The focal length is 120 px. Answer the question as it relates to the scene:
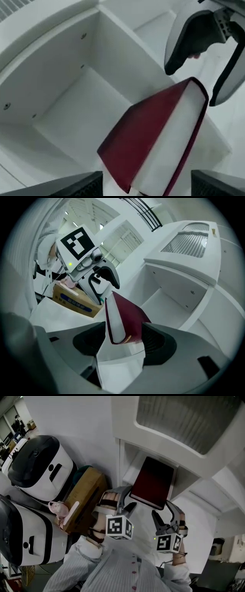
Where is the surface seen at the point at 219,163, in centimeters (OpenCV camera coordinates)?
(28.8, 19.5, 25.0)

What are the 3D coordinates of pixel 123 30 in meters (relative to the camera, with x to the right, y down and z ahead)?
(-0.002, -0.122, 0.206)

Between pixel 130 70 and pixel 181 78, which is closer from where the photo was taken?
pixel 130 70

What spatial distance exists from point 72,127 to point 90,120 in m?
0.059

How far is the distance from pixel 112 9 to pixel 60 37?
0.470m

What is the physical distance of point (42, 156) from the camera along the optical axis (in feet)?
0.631

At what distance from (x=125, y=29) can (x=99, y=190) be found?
0.771 ft

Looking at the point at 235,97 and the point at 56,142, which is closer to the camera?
the point at 56,142

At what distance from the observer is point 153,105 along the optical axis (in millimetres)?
188

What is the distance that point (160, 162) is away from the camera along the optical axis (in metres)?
0.101

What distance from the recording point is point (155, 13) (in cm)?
60.6

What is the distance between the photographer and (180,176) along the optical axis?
0.326 metres

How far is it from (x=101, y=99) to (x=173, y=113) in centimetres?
30.3

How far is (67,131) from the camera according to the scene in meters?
0.341

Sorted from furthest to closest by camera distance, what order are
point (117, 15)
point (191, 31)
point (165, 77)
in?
point (117, 15), point (165, 77), point (191, 31)

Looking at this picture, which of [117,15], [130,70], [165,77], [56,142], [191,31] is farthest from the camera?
[117,15]

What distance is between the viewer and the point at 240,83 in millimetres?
77

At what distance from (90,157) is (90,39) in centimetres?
32.1

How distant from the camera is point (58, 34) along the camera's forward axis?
171 millimetres

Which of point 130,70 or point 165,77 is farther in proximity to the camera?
point 130,70

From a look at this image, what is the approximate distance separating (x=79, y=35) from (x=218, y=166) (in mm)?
487

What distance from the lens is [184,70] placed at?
57.9 cm

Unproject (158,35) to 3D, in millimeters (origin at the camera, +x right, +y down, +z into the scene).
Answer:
(177, -336, 578)
